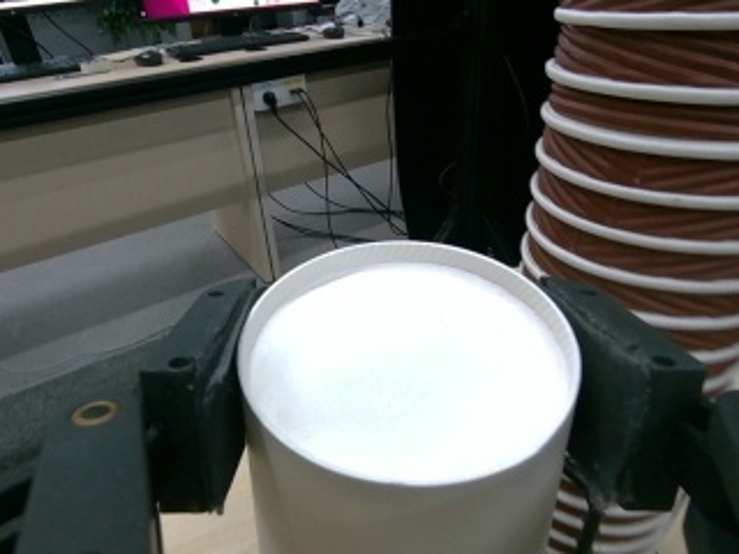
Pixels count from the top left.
> Tell me the distance between the white cup at pixel column 409, row 370 and pixel column 75, row 174. Measure in centimeters. Roughly is fine. Answer in JSON.
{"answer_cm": 145}
> Tell me the distance between pixel column 705, row 38 and the brown cups at pixel column 689, row 174. Measure in centimeters. Roughly is fine. Answer in JSON.
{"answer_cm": 4}
> Tell me the distance between pixel column 167, row 132 and pixel column 728, row 435. Measure in centimeters. Roughly is fine. Answer in JSON.
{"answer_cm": 148}
> Tell me the distance between pixel column 285, row 522 and pixel column 31, row 409. Measure in centimeters. Roughly is fine. Answer in JSON.
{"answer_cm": 156}
> I want to know how far the white cup at pixel column 409, row 370 is from the camera. Measure in centimeters. Roughly is fine. Answer in JSON.
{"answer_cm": 8}
> Estimate depth: the brown cups at pixel column 689, row 174. Measure in centimeters. Roughly is fine. Answer in JSON.
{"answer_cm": 15}
